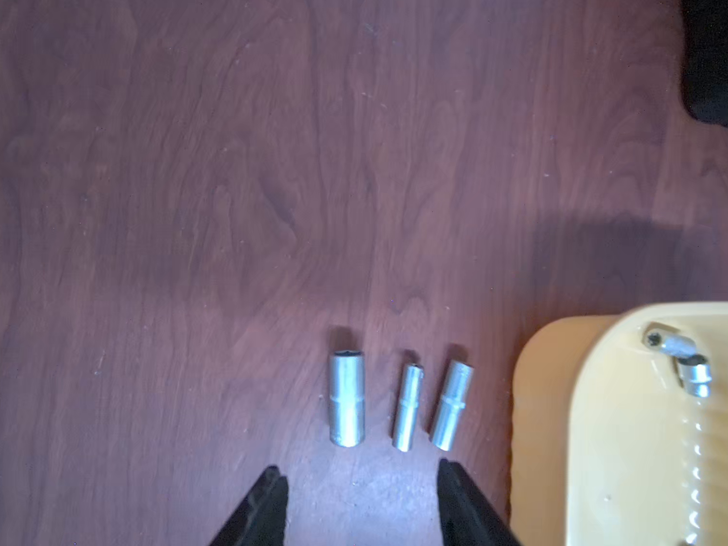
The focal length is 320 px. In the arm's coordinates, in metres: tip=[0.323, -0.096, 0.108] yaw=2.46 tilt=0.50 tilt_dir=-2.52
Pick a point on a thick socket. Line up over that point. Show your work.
Thick socket: pixel (348, 381)
Going straight down, the gripper lands at: (346, 387)
Error right in the image ≈ 0.001 m
Error up in the image ≈ 0.003 m
Image right, in the arm's axes = (cos(yaw), sin(yaw)) = (cos(2.46), sin(2.46)) = (-0.777, 0.630)
Image up, in the arm's axes = (-sin(yaw), cos(yaw)) = (-0.630, -0.777)
Move = error right * image right + error up * image up = 0.001 * (-0.777, 0.630) + 0.003 * (-0.630, -0.777) = (-0.003, -0.002) m
Goal = tip + move = (0.323, -0.096) + (-0.003, -0.002) = (0.320, -0.098) m
Distance to move = sqrt((-0.003)^2 + (-0.002)^2) = 0.004 m
Lined up before moving (within 0.02 m)? 0.004 < 0.02, so yes
